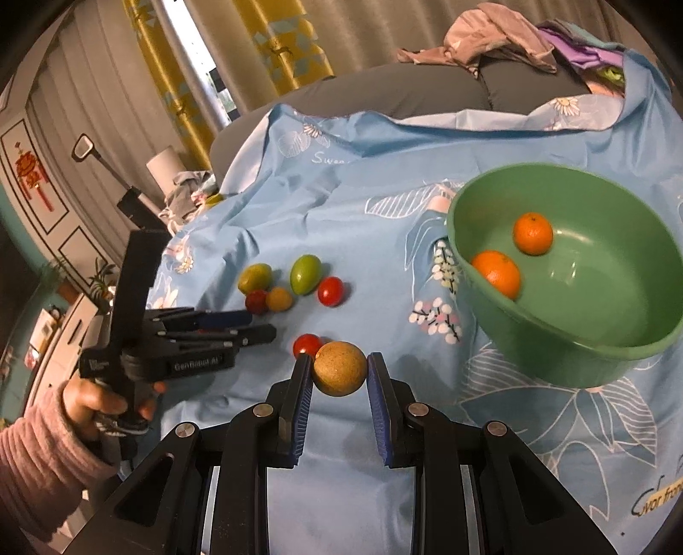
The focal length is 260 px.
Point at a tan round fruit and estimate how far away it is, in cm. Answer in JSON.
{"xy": [340, 366], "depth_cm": 10.6}
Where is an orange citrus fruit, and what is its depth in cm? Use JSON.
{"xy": [501, 272], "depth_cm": 16.7}
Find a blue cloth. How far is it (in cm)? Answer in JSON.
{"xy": [340, 176], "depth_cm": 46.3}
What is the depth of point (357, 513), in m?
0.118
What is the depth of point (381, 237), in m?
0.297
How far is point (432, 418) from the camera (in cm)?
7.1
